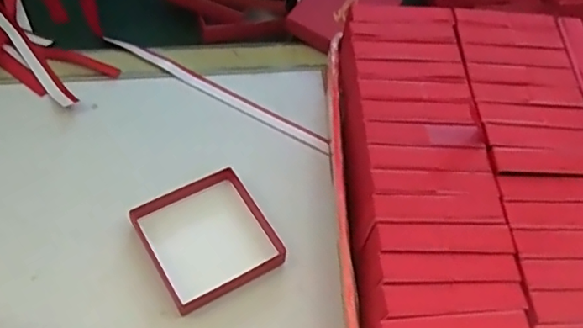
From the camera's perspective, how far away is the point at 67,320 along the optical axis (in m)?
0.426

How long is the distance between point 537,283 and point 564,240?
0.042 meters

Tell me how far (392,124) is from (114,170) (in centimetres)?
23.9

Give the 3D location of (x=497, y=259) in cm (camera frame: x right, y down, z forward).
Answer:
(13.3, 6.2, 38.6)

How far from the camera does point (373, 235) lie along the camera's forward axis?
1.280 ft

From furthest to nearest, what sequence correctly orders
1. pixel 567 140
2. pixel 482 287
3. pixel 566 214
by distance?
pixel 567 140
pixel 566 214
pixel 482 287

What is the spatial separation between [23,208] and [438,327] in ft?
1.094

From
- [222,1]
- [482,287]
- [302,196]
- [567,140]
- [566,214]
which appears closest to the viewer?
[482,287]

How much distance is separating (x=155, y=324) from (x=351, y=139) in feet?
0.668

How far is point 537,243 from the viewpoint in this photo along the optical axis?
0.397 m

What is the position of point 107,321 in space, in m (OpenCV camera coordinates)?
(-0.138, 0.118, 0.431)

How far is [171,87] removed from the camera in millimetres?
558

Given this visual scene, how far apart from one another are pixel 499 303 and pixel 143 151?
315 millimetres

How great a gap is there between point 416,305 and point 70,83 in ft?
1.254

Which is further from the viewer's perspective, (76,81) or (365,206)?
(76,81)

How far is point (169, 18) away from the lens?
0.697 metres

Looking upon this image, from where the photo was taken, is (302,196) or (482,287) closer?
(482,287)

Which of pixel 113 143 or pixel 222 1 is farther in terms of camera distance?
pixel 222 1

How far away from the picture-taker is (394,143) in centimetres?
43.3

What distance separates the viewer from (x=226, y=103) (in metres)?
0.555

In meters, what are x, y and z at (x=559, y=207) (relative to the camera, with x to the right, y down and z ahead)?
(0.186, 0.030, 0.418)

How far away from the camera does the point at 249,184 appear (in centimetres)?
50.7

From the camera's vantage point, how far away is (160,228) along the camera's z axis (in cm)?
46.7
